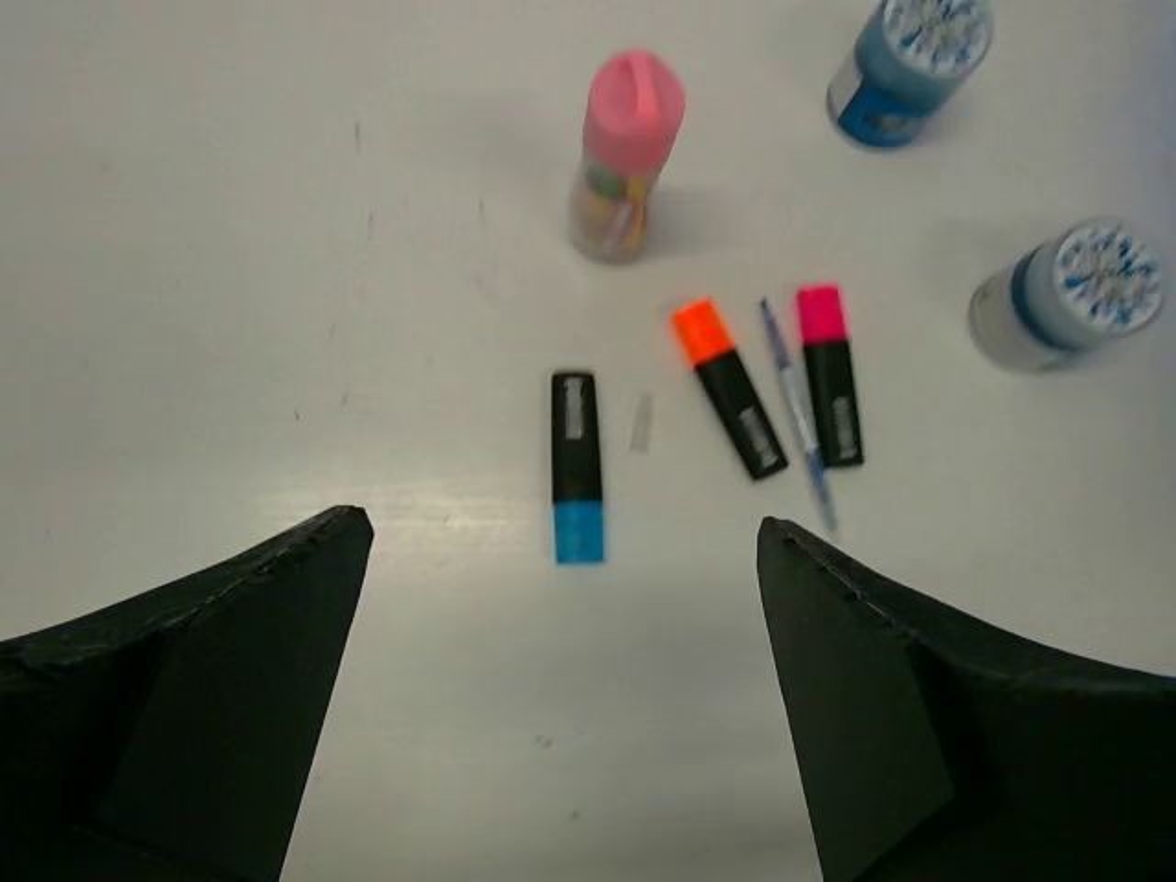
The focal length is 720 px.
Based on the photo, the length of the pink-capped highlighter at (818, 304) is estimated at 105 millimeters.
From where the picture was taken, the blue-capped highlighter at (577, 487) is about 389 millimeters away.
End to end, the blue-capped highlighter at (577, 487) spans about 105 millimeters.
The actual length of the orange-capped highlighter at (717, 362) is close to 104 millimeters.
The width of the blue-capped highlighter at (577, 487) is 26 millimeters.
